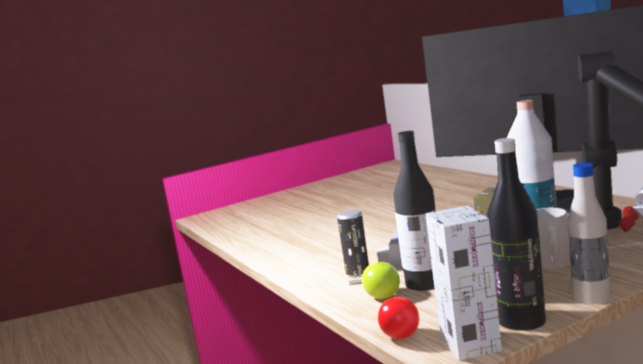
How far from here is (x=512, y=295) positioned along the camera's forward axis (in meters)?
1.007

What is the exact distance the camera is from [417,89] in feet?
7.186

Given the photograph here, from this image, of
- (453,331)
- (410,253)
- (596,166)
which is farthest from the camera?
(596,166)

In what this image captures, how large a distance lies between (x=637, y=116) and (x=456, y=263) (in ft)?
2.653

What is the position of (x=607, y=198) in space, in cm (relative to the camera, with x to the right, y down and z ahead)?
(61.5, 3.5, 138.1)

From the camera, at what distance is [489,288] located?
94.1 centimetres

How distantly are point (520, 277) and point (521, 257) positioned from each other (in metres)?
0.032

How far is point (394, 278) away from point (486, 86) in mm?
661

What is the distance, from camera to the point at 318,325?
2332 mm

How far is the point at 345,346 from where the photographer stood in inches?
94.64

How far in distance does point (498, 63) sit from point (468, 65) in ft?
0.251

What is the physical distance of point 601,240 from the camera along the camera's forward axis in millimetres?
1043

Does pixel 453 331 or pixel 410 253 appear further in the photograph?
pixel 410 253

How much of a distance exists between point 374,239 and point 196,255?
0.749 metres

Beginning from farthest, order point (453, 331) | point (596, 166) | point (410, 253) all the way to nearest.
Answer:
point (596, 166) > point (410, 253) > point (453, 331)

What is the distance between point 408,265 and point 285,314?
1123mm

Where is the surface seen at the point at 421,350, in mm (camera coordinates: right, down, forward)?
(157, 263, 1002)

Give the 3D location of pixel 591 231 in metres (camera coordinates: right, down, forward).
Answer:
(0.436, 0.080, 1.038)

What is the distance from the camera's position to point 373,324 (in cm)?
111.2

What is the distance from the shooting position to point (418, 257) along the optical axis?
1.203 metres

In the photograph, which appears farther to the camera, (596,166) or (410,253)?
(596,166)

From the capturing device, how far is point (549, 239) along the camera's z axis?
121.6cm

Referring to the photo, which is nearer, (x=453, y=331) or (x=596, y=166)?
(x=453, y=331)
